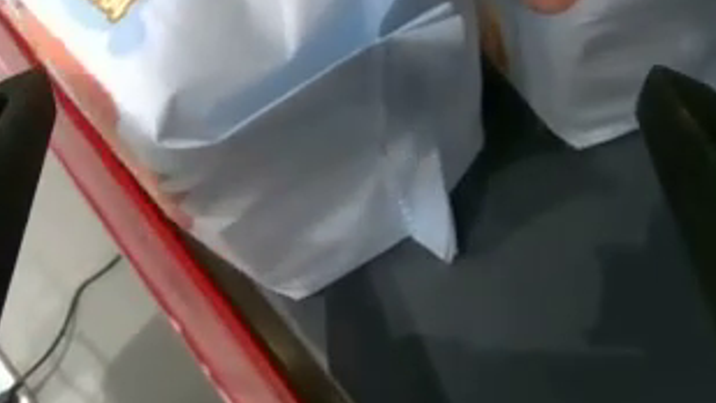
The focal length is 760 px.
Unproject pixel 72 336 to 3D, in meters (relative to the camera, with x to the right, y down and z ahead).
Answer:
(-0.430, 0.205, 1.133)

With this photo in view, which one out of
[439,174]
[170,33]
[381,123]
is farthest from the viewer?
[439,174]

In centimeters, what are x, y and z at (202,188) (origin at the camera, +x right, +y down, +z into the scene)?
(-2.8, -0.2, 13.5)

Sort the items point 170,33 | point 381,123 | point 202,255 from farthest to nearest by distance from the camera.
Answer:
1. point 202,255
2. point 381,123
3. point 170,33

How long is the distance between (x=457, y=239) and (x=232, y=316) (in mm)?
65

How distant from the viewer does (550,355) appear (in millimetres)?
193

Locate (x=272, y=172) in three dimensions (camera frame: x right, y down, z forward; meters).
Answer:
(-0.016, -0.005, 0.141)

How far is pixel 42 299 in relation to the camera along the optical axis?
3.812 ft

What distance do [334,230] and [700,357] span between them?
0.090 meters

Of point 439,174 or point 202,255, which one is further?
point 202,255

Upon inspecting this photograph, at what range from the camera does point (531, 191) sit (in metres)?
0.205

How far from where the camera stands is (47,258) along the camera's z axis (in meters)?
1.181

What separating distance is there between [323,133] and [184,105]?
1.17 inches

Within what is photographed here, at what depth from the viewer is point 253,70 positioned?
0.117 metres

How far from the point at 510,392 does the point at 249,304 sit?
7.1cm

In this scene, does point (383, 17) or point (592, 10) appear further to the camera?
point (592, 10)

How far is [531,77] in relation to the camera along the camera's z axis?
20.0 cm

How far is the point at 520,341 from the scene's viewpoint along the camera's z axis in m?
0.194

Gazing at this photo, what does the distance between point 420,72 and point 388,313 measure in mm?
83

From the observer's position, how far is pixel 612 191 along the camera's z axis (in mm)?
203

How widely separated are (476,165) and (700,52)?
0.200ft

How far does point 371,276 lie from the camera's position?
0.671 feet

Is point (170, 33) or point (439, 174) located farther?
point (439, 174)
